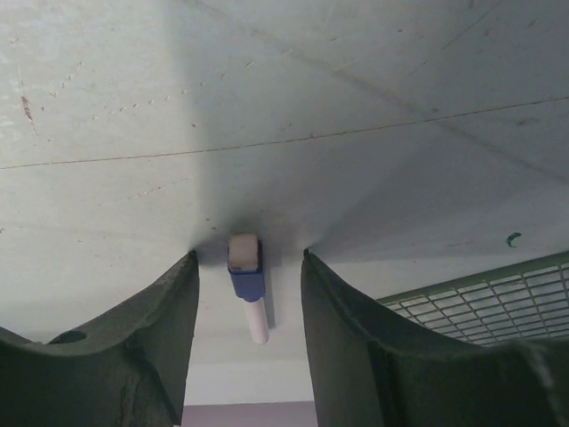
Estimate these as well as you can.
[request] Estimate the real-world distance between point (496,181) and point (364,194).
[reply] 38 mm
[request] What's the camera depth reading for point (496,181)?
[reply] 118 mm
[request] distance camera point (364,194)
[reply] 119 mm
[request] Depth to point (315,318), please.
[reply] 114 mm
[request] Of point (139,286) and point (483,321), which sits deeper in the scene?
[reply] point (483,321)
[request] Estimate the real-world distance between point (139,286) and point (10,318).
[reply] 93 mm
